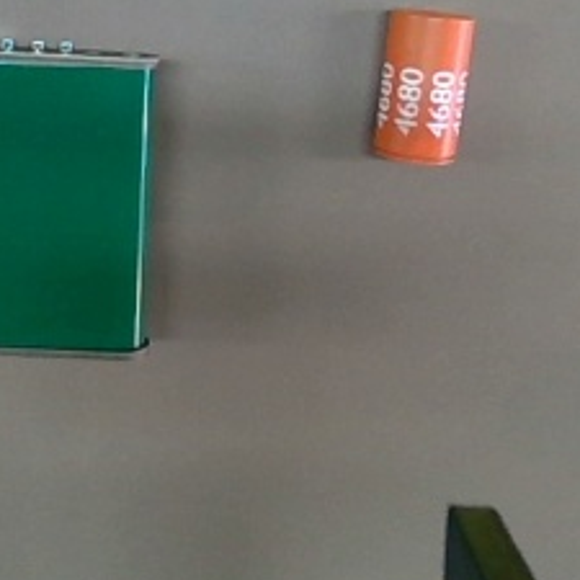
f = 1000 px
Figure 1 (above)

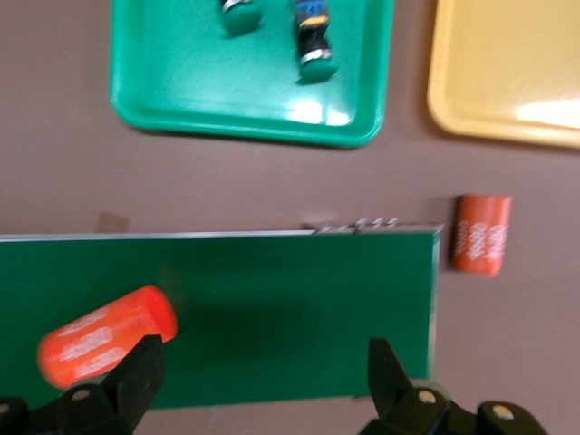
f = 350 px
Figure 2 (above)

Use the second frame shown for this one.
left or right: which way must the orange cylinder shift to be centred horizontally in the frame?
Left
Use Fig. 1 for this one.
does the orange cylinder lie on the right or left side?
Right
